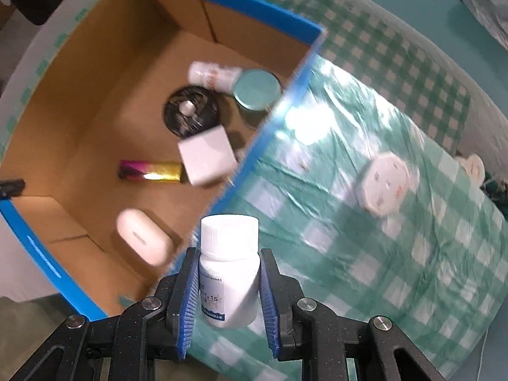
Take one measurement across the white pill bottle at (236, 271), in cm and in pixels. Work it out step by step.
Actual span ≈ 2.5 cm
Opposite edges: (199, 271), (258, 271)
Apparent span = 258 - 199 = 59 px
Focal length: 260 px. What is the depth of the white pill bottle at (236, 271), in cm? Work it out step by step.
Depth = focal length * actual span / apparent span = 260 * 2.5 / 59 = 11.0 cm
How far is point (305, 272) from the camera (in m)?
0.26
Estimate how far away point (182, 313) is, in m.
0.07
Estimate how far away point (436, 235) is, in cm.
23.3
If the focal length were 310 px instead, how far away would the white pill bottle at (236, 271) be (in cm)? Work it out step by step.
Depth = focal length * actual span / apparent span = 310 * 2.5 / 59 = 13.1 cm
